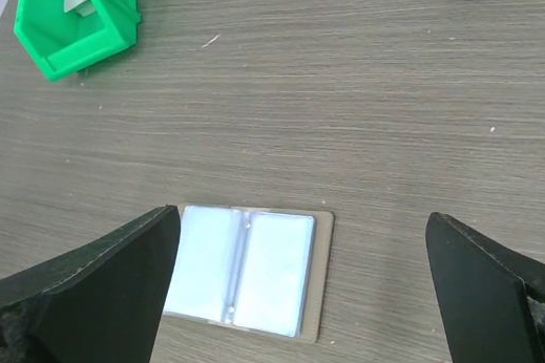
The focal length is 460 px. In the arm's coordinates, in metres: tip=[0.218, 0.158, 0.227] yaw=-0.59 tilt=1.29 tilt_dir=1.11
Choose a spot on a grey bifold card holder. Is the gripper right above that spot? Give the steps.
Grey bifold card holder: at (247, 285)
Where the gripper would land: (424, 293)
Offset right in the picture ≈ -0.142 m
Offset up in the picture ≈ 0.012 m
Picture right, in the arm's axes = (cos(yaw), sin(yaw)) = (cos(-0.59), sin(-0.59)) = (0.831, -0.556)
Picture up, in the arm's axes = (-sin(yaw), cos(yaw)) = (0.556, 0.831)
Move = offset right · picture right + offset up · picture up = -0.142 · (0.831, -0.556) + 0.012 · (0.556, 0.831) = (-0.111, 0.089) m
New position = tip + move = (0.218, 0.158) + (-0.111, 0.089) = (0.107, 0.247) m
Length of the move = √((-0.111)² + 0.089²) = 0.142 m
Lined up (within 0.02 m)? 0.142 ≥ 0.02, so no
